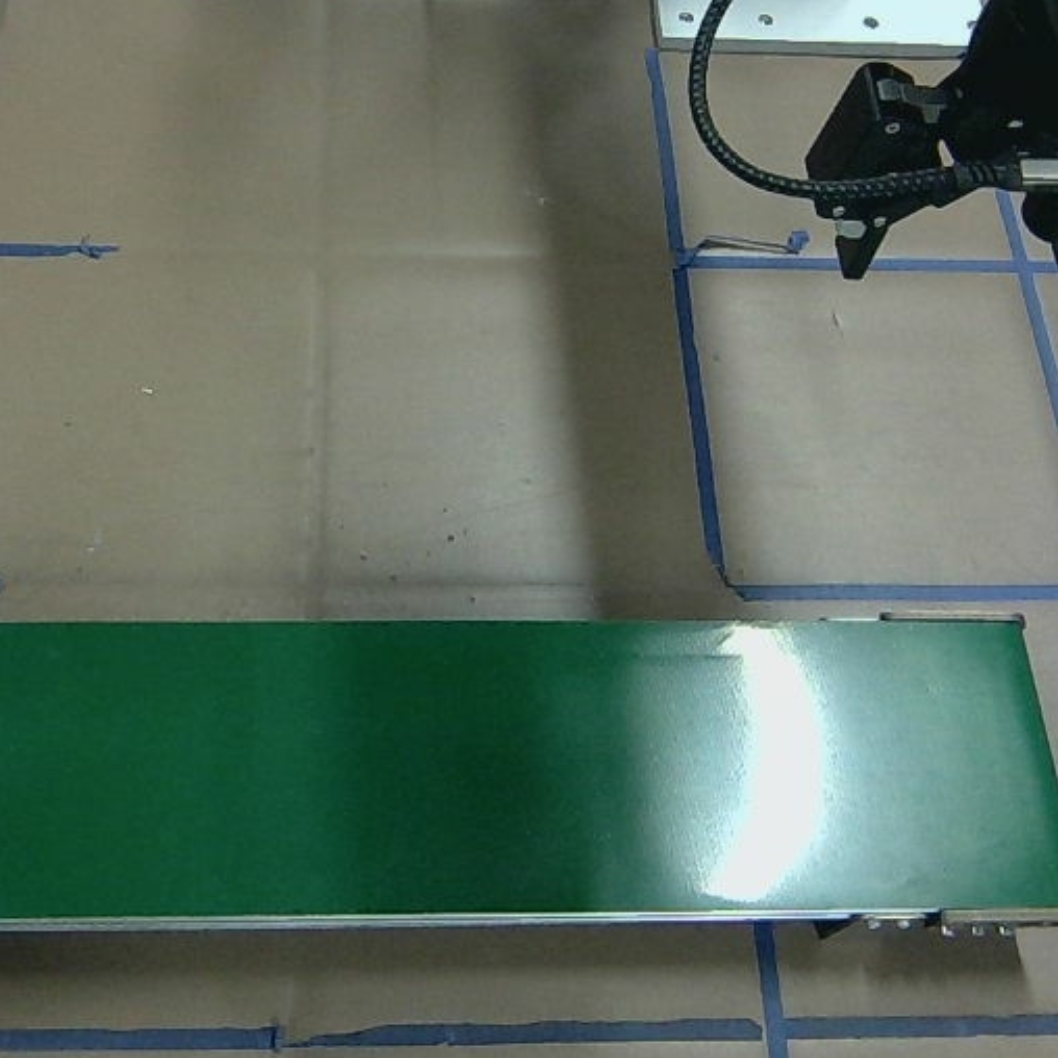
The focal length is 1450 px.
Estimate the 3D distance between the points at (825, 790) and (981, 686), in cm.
10.7
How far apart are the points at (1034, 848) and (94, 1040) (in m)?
0.48
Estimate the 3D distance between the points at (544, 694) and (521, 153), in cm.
42.0
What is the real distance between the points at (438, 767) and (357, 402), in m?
0.26
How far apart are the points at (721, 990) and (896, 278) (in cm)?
48.0
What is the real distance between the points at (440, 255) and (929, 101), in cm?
50.2
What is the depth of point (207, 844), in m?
0.71
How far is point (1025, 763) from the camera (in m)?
0.75
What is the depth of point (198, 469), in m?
0.89
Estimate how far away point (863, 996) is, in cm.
76.0
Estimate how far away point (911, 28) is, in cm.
109.0
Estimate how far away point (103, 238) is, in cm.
97.6
